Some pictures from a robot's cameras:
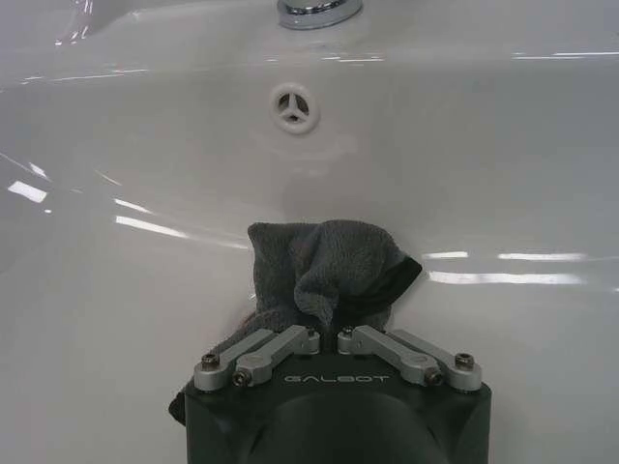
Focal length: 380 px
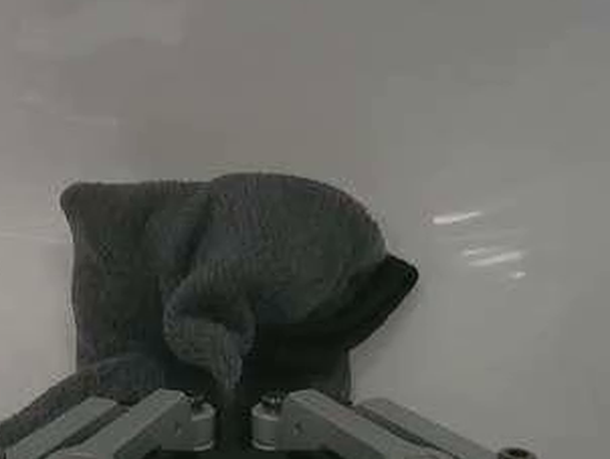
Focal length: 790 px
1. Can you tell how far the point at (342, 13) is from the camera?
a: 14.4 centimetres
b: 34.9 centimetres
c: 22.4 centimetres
c
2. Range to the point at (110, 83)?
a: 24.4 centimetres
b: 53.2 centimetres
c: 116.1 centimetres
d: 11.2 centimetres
a
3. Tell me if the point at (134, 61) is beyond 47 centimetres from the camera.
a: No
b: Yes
a
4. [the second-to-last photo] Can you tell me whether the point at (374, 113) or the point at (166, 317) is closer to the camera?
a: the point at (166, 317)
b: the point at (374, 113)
b
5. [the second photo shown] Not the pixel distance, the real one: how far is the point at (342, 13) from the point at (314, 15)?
0.8 centimetres
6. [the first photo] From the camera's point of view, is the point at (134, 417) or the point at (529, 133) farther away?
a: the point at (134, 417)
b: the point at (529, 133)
a
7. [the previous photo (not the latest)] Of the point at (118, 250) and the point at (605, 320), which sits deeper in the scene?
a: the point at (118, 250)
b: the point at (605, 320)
a
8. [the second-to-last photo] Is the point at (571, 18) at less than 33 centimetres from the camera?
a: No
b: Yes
b
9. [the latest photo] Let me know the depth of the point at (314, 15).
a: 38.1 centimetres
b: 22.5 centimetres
b
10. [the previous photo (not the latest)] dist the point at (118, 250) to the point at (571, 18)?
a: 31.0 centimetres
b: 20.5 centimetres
a
